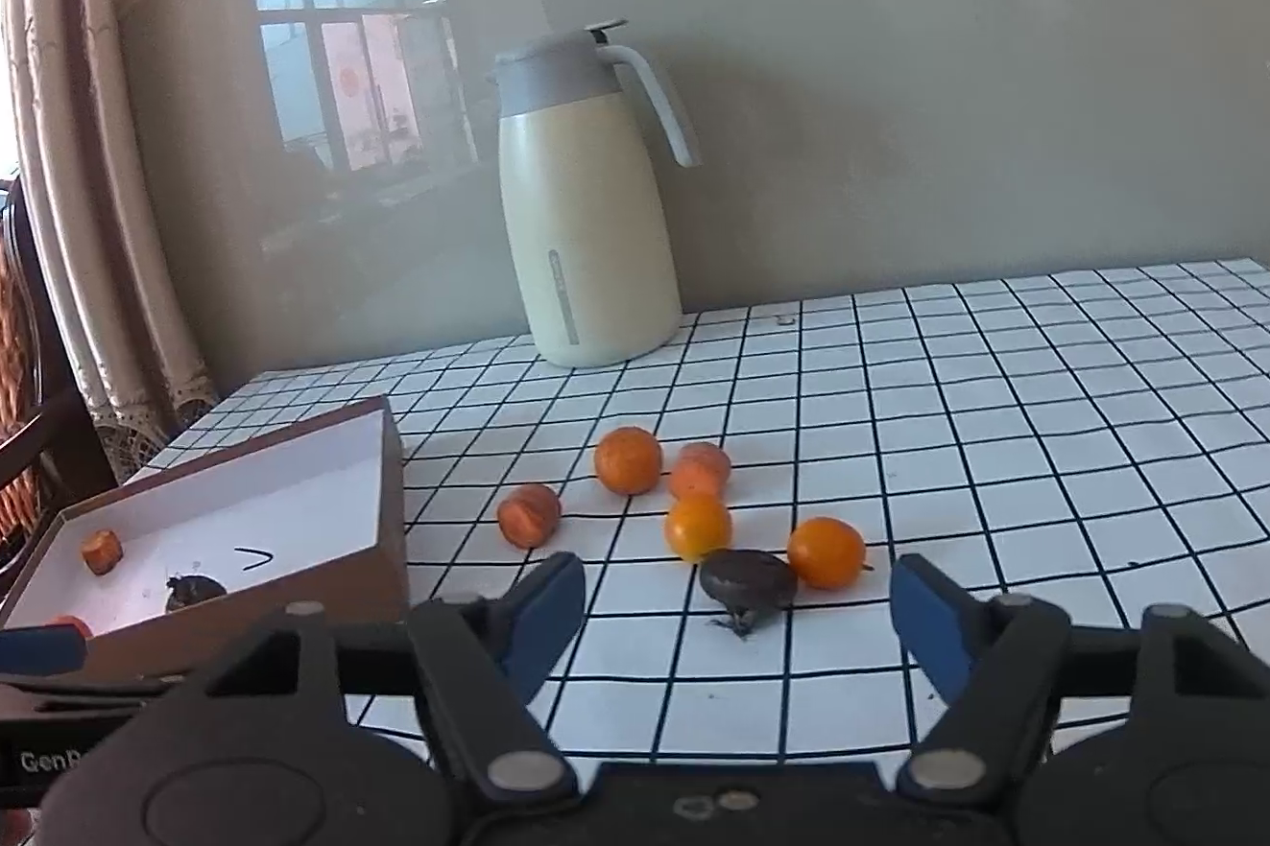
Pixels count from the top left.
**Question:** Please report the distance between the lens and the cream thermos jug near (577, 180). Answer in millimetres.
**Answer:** 513 mm

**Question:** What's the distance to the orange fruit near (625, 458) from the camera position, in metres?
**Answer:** 0.388 m

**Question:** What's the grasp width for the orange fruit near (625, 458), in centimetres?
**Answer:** 3.8 cm

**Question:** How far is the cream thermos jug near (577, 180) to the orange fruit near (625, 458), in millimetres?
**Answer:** 240 mm

